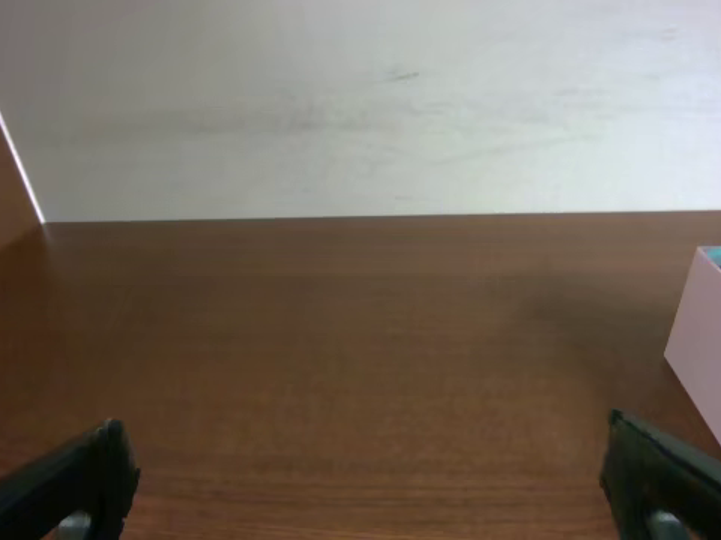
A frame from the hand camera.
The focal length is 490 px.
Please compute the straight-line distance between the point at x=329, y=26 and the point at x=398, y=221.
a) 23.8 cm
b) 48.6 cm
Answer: a) 23.8 cm
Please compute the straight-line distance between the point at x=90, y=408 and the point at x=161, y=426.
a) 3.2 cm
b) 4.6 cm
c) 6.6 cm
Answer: c) 6.6 cm
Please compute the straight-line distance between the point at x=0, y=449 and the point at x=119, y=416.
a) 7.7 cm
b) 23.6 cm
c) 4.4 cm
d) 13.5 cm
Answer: a) 7.7 cm
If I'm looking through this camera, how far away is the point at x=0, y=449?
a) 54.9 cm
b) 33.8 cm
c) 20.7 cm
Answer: b) 33.8 cm
